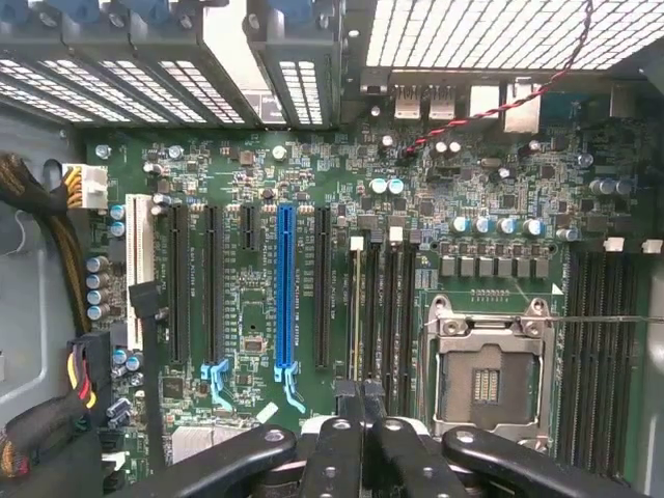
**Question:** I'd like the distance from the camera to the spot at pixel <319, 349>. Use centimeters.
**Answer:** 23.0cm

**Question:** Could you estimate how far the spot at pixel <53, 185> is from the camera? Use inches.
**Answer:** 8.3in

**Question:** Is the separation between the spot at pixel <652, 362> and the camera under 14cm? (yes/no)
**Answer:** No

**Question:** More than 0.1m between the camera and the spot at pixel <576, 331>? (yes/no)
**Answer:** Yes

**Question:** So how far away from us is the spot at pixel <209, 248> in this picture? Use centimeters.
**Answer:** 22.6cm

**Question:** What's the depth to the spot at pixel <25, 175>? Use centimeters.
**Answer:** 17.0cm

